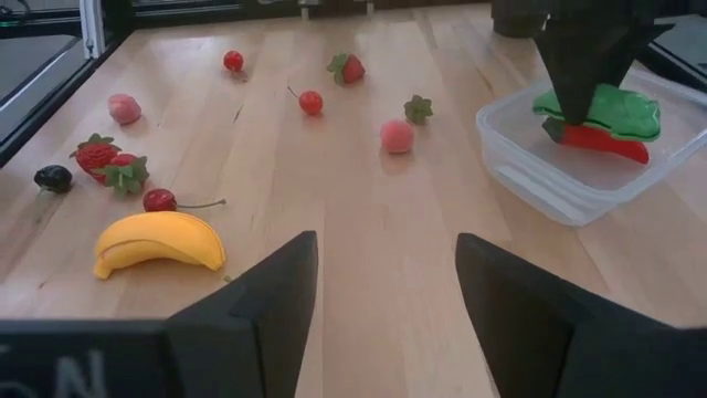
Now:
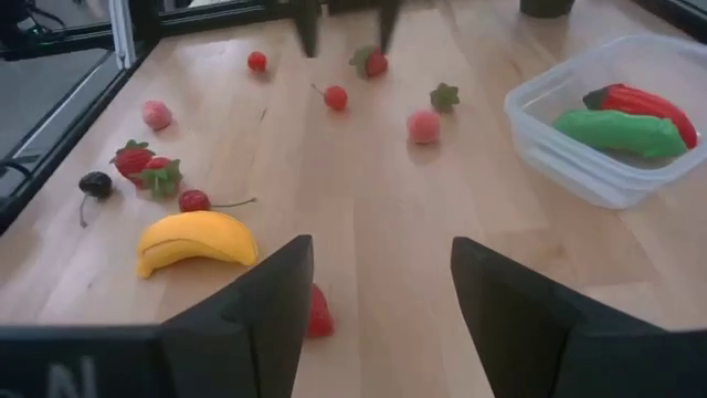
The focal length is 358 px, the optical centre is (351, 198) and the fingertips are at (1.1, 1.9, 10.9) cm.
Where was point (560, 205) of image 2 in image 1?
[524, 219]
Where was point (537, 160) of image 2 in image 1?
[504, 176]
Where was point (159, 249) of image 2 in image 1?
[120, 249]
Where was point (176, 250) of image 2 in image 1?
[137, 251]
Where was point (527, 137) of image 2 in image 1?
[496, 154]
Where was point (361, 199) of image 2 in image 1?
[333, 206]
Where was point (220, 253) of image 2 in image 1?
[185, 256]
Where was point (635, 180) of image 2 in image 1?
[592, 200]
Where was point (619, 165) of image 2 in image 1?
[578, 185]
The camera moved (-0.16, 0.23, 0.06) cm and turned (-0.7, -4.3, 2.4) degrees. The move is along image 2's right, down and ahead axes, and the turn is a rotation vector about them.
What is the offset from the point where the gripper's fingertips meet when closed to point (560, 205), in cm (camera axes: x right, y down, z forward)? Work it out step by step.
Same point in image 1: (524, 219)
Lens distortion: small
Without the rotation = (524, 219) rotated by (0.7, 4.3, -2.4) degrees = (559, 207)
Shift in y = 207 - 205 = 2 px, too small to triangulate
Depth ≈ 26.3 cm
Right of the camera = (x - centre x) × depth / focal length = (560 - 351) × 26.3 / 358 = 15.4 cm
Down from the camera = (y - centre y) × depth / focal length = (205 - 198) × 26.3 / 358 = 0.5 cm
Offset = (right, down, depth) - fingertips = (15.4, 0.5, 26.3) - (1.1, 1.9, 10.9) = (14.3, -1.4, 15.4) cm
Would the fingertips close on that exact spot? no
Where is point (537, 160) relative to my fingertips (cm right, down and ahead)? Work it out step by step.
Same point in image 1: (504, 176)
Lens distortion: small
Without the rotation = (504, 176) rotated by (0.7, 4.3, -2.4) degrees = (536, 164)
Shift in y = 164 - 160 = 4 px, too small to triangulate
Depth ≈ 28.2 cm
Right of the camera = (x - centre x) × depth / focal length = (537 - 351) × 28.2 / 358 = 14.7 cm
Down from the camera = (y - centre y) × depth / focal length = (160 - 198) × 28.2 / 358 = -3.0 cm
Offset = (right, down, depth) - fingertips = (14.7, -3.0, 28.2) - (1.1, 1.9, 10.9) = (13.6, -4.9, 17.3) cm
Would the fingertips close on that exact spot? no
